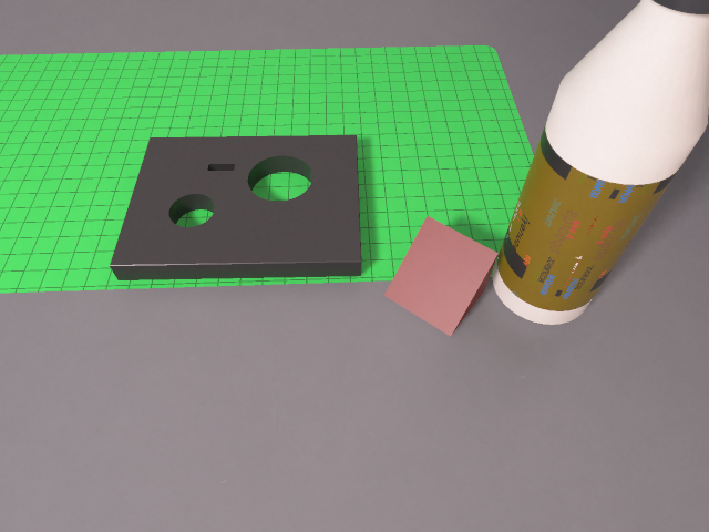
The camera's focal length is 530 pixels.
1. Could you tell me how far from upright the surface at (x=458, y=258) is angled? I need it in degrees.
50
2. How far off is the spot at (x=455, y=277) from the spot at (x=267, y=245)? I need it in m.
0.117
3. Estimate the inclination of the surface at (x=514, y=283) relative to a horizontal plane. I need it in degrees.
90
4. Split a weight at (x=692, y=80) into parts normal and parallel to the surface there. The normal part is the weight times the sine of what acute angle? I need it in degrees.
24
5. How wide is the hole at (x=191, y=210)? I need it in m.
0.030
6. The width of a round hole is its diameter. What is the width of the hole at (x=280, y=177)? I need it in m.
0.045
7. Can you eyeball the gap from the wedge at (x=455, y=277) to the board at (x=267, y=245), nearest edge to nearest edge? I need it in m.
0.020
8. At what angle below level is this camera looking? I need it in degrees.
53
